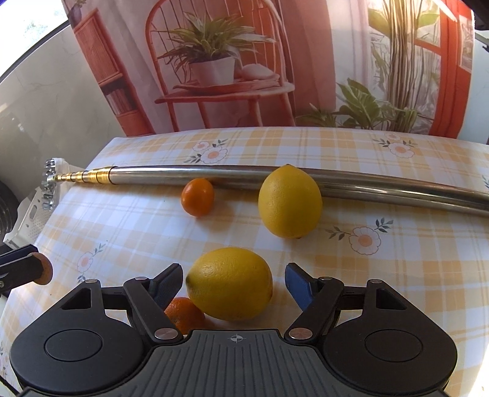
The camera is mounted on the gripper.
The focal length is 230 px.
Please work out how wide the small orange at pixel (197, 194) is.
Best guess: 3.4 centimeters.

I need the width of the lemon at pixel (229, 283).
I'd say 6.0 centimeters.

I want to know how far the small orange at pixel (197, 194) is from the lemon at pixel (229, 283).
11.6 centimeters

